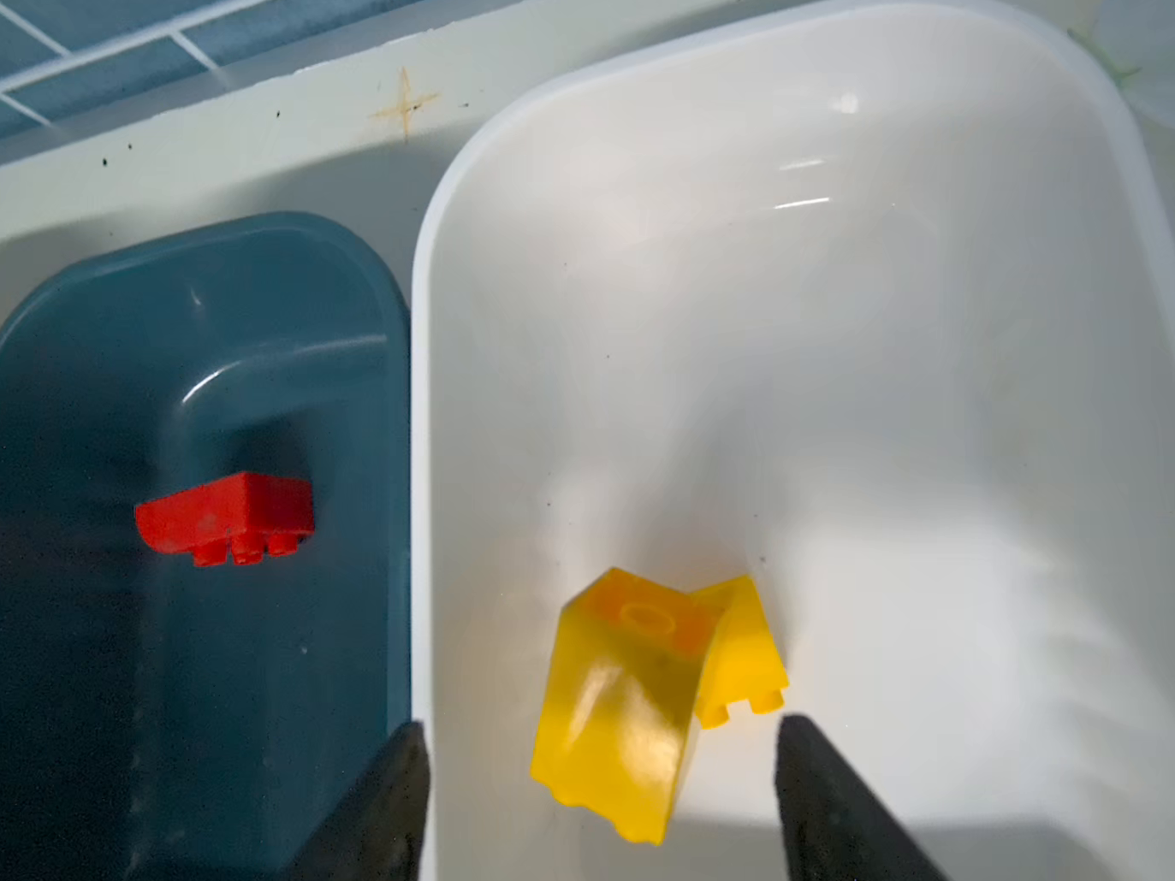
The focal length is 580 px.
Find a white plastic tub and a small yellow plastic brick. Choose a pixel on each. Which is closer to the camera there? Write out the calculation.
White plastic tub: at (916, 281), depth ≈ 18.2 cm
Small yellow plastic brick: at (617, 709), depth ≈ 12.9 cm
Comparison: 12.9 < 18.2
Closer to the camera: small yellow plastic brick
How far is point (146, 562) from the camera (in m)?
0.23
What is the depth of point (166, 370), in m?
0.23
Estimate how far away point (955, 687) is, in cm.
16.1
